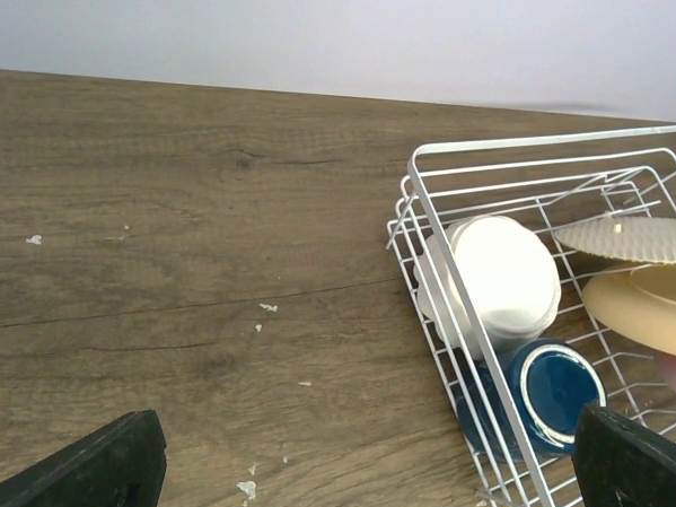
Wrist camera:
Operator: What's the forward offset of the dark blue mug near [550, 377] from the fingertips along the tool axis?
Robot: 0.189 meters from the fingertips.
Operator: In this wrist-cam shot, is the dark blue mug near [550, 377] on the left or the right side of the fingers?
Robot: I'm going with right.
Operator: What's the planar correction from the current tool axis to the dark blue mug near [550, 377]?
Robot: Shift 0.134 meters to the right and 0.132 meters down.
